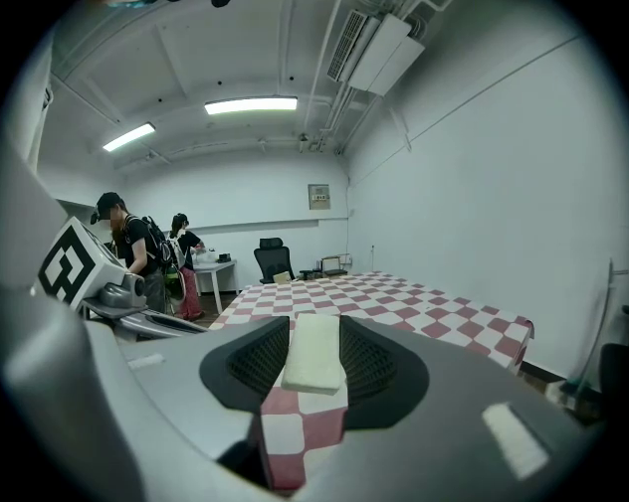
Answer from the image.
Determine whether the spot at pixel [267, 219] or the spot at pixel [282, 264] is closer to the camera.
spot at pixel [282, 264]
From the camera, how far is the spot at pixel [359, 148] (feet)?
8.0
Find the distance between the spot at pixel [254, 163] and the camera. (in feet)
8.9
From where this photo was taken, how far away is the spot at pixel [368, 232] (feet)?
8.2
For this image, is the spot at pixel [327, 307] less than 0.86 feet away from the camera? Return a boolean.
false
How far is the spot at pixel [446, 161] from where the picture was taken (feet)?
3.3
